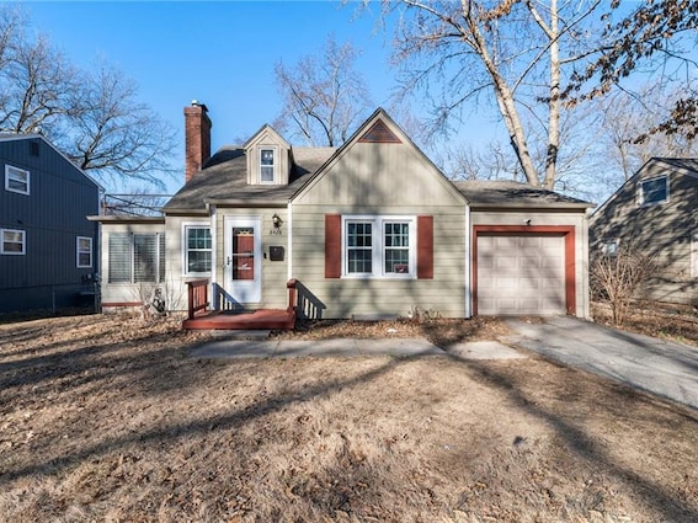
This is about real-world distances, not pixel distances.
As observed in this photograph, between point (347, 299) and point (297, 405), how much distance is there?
490 centimetres

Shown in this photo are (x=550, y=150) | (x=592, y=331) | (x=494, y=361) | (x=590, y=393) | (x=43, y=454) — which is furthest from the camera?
(x=550, y=150)

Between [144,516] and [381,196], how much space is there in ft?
25.0

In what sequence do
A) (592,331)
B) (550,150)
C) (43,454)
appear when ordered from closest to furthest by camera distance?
(43,454) < (592,331) < (550,150)

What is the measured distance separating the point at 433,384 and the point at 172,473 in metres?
3.14

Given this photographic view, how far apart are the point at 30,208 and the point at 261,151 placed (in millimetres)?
10033

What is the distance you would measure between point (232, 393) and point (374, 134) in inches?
270

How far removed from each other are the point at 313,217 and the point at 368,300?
2.49 metres

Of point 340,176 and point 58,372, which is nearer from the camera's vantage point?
point 58,372

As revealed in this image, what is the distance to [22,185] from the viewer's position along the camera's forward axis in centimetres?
1243

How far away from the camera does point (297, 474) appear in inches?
102

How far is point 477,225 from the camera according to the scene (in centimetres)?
906

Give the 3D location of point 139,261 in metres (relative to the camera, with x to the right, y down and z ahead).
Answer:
(-6.17, -0.01, 9.90)

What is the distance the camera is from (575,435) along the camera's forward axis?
328cm

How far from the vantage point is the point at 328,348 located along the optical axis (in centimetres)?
625

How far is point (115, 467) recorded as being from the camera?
2.61 metres

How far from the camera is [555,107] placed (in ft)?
47.2

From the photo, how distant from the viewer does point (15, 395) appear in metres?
3.96

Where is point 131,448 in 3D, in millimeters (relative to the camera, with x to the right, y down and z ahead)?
(-1865, 1596, 2872)

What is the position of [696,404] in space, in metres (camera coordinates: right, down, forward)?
(3.92, 1.62, 4.16)

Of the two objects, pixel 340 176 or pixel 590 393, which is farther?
pixel 340 176

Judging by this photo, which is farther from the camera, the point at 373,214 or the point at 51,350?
the point at 373,214

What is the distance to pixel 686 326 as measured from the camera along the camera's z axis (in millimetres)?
8823
